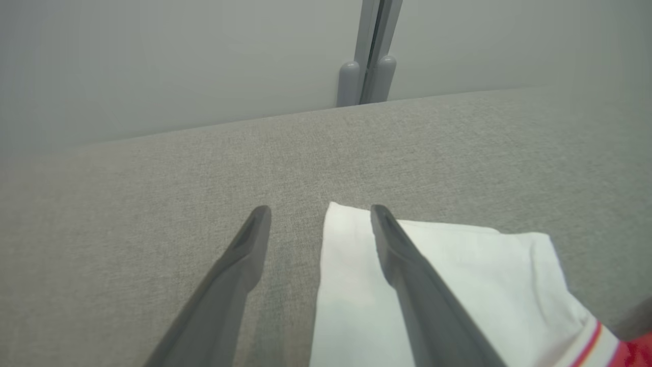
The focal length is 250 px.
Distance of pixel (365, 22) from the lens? 16.2 in
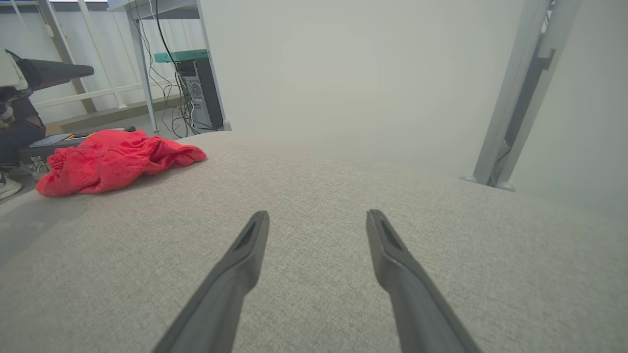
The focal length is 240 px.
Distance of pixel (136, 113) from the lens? 86.7 in
